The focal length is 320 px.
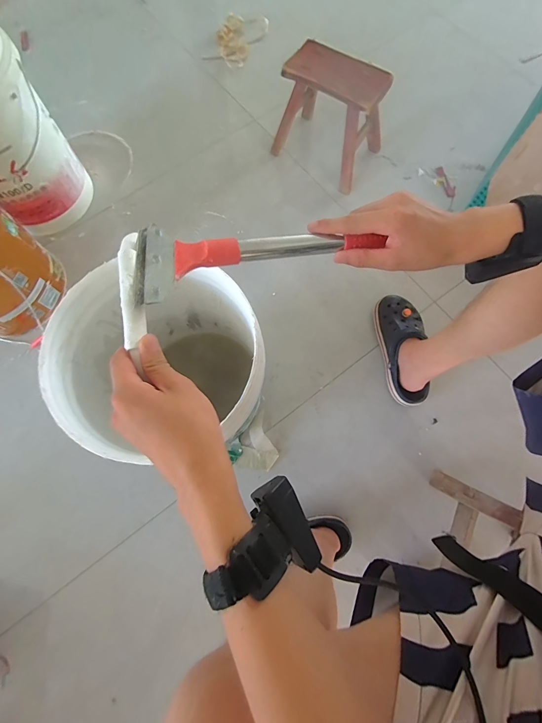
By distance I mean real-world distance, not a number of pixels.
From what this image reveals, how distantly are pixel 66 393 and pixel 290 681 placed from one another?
427 millimetres

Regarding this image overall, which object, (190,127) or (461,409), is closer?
(461,409)

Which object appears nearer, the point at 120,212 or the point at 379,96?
the point at 379,96

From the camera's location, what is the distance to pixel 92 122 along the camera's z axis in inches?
41.61

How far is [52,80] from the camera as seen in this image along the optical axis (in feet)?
3.67

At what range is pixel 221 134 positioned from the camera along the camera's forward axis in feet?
3.45

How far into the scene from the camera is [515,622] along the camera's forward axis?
310mm

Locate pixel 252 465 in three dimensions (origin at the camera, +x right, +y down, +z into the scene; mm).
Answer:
(-43, 247, 754)

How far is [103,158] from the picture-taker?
39.58 inches

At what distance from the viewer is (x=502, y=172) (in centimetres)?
71.0

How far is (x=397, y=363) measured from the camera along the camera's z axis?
747 millimetres

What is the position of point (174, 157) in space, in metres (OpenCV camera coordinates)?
(-0.318, -0.668, 1.046)

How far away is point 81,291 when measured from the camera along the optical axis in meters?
0.47

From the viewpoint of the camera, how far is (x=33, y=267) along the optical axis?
2.567 feet

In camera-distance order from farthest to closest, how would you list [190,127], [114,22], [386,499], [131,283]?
[114,22], [190,127], [386,499], [131,283]

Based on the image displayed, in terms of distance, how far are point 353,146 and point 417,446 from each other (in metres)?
0.80

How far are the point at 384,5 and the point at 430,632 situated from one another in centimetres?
208.7

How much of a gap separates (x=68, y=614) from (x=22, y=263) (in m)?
0.81

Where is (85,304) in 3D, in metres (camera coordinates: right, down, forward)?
(-0.283, -0.087, 0.485)

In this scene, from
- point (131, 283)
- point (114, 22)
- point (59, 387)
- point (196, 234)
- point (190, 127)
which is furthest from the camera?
point (114, 22)

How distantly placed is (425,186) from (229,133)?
2.147ft

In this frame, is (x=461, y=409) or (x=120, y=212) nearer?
(x=461, y=409)

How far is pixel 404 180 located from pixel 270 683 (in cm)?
117.2
